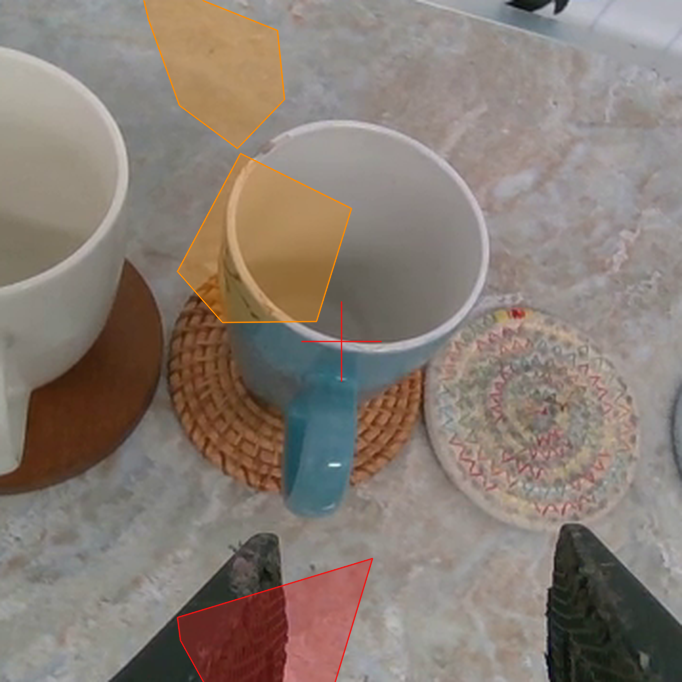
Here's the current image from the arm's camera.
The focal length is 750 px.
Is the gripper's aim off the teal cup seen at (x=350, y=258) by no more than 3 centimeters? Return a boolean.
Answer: False
